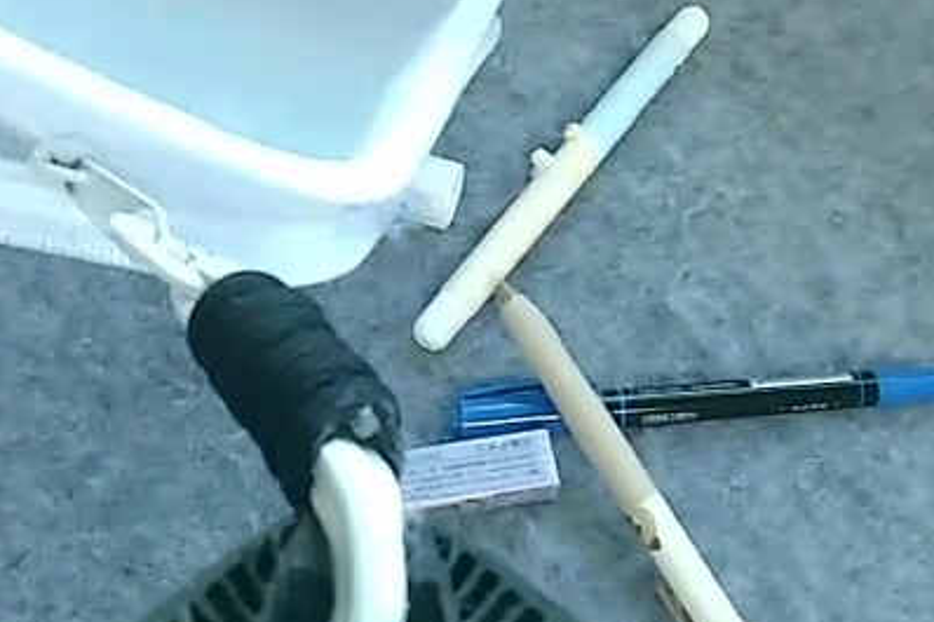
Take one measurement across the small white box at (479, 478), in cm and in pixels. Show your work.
Physical size ≈ 1.6 cm
Endpoints: (475, 440), (483, 503)
Size in the image = sqrt((483 - 475)^2 + (503 - 440)^2) = 64 px
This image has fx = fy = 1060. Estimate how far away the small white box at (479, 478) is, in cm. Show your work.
Distance from the camera = focal length * physical size / size in the image = 1060 * 1.6 / 64 = 26.5 cm
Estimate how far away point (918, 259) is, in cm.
31.4
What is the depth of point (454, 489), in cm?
26.7
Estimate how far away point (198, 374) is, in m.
0.294
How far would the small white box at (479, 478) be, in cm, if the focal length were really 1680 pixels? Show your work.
Distance from the camera = focal length * physical size / size in the image = 1680 * 1.6 / 64 = 42.0 cm
